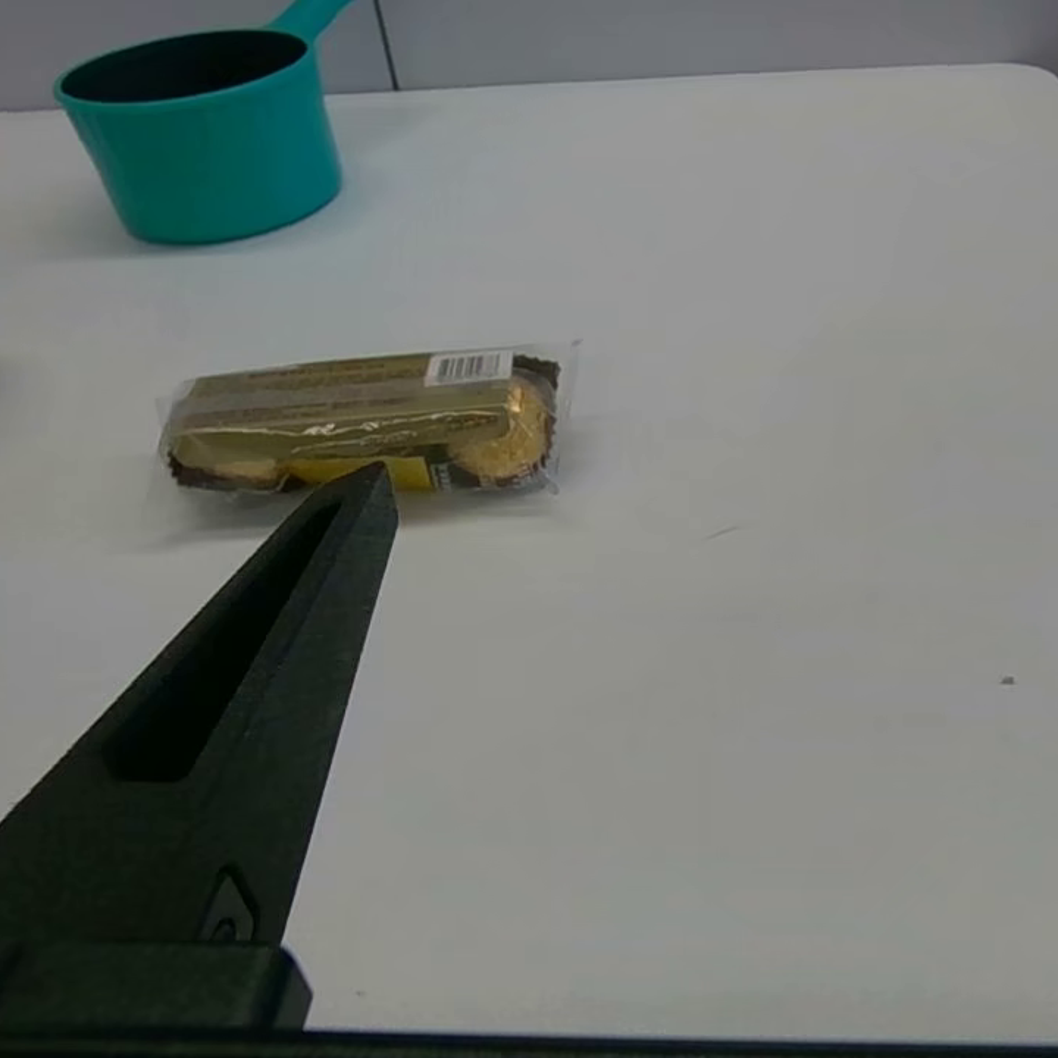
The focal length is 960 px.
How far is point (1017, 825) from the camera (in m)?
0.205
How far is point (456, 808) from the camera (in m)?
0.214
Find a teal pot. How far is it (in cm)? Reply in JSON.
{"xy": [203, 132], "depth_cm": 40.6}
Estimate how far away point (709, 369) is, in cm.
34.3
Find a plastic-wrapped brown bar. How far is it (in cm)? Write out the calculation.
Pixel: (366, 419)
Endpoints: (163, 419), (563, 419)
Span in the image = 563 − 163 = 400 px
Physical span ≈ 11.7 cm
Depth = focal length × physical span / span in the image = 960 × 11.7 / 400 = 28.1 cm
